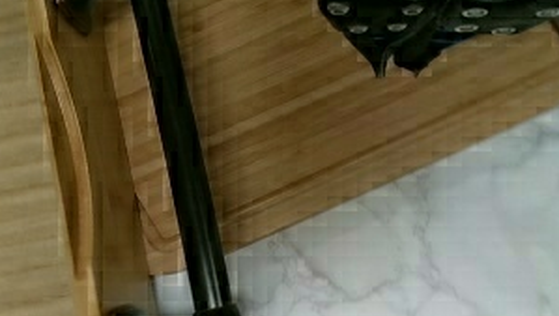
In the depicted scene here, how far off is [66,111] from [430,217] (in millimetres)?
239

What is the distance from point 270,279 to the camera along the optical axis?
0.391 meters

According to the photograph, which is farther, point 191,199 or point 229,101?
point 229,101

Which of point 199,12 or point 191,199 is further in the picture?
point 199,12

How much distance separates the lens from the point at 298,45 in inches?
15.77

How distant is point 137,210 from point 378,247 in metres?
0.164

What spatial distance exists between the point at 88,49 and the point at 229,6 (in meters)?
0.101

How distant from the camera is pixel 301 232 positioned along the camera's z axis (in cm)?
39.5

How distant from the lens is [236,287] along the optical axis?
1.289ft

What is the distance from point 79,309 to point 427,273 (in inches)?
8.62

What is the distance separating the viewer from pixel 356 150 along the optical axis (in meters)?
0.387

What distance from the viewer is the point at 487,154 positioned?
1.284ft

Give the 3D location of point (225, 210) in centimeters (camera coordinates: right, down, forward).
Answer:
(-3.6, 3.5, 38.7)

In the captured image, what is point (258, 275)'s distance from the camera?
39.3 cm

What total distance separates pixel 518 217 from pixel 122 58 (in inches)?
11.46

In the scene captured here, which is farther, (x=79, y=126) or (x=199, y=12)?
(x=199, y=12)

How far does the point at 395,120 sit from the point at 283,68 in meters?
0.084

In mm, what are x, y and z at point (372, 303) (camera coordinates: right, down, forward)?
(62, 97, 381)

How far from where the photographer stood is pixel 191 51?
40.6 cm

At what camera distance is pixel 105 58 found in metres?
0.400

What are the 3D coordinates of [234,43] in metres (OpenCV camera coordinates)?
(-0.031, -0.079, 0.404)
